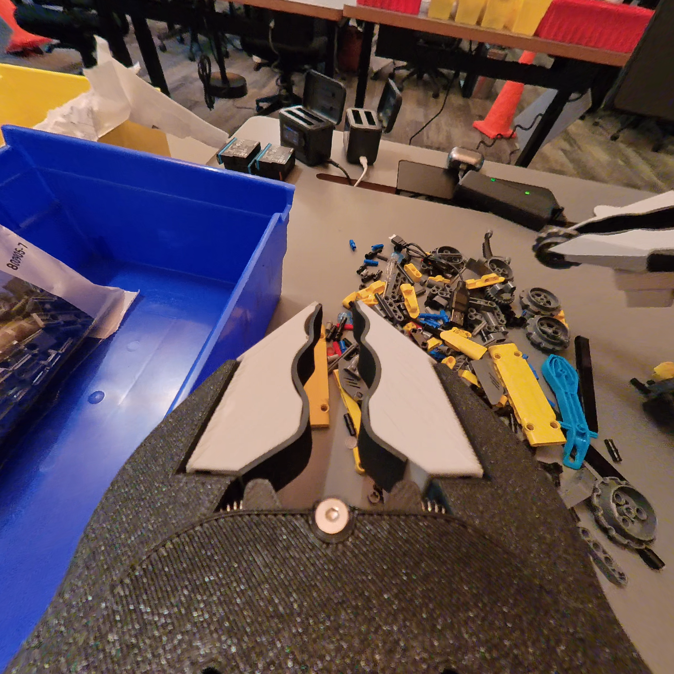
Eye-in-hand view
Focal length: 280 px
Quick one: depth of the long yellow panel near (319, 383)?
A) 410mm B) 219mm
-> B
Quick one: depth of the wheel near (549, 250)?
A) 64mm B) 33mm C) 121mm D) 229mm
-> D
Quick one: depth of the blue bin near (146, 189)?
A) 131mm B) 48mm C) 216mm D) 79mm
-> C
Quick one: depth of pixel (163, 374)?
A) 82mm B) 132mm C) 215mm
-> C
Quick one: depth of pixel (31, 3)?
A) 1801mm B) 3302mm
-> A
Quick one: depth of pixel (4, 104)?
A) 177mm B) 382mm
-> B
